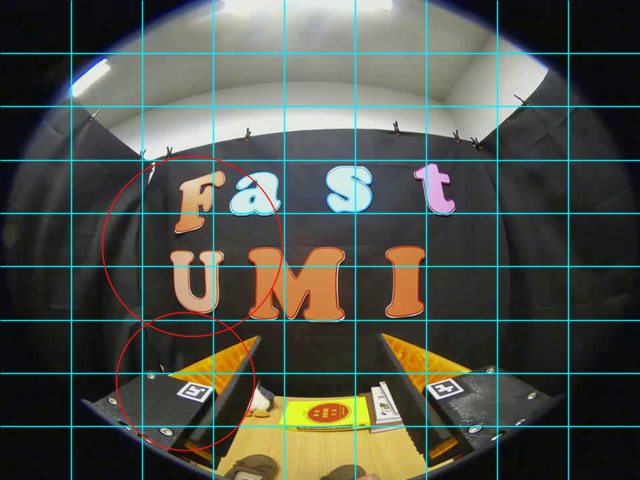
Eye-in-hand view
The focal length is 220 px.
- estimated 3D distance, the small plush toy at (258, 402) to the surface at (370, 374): 16.8 inches
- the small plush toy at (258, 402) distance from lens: 18.7 inches
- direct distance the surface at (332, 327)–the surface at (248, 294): 13.7 inches
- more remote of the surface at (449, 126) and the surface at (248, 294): the surface at (449, 126)
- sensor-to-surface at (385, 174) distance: 35.0 inches
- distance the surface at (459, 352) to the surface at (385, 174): 36.6 inches
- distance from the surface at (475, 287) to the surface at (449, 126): 53.9 inches
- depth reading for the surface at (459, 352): 25.5 inches
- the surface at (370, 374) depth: 26.0 inches
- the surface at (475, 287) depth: 28.2 inches
